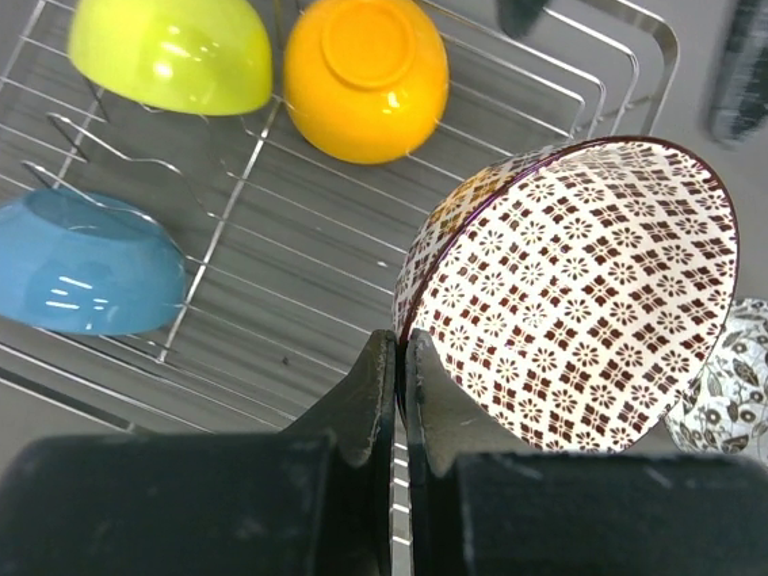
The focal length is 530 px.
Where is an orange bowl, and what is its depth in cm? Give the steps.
Location: (366, 72)
Edges: (285, 74), (449, 74)
Apparent size = 449 − 285 = 164 px
True size ≈ 10.0 cm
Distance from the camera = focal length × true size ÷ apparent size = 530 × 10.0 ÷ 164 = 32.3 cm
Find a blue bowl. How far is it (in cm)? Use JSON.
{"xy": [73, 263], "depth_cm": 26.8}
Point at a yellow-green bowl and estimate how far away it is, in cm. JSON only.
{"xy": [175, 38], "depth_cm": 26.6}
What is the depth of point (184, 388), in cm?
36.4
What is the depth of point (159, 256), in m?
0.299
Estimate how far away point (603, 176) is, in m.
0.159
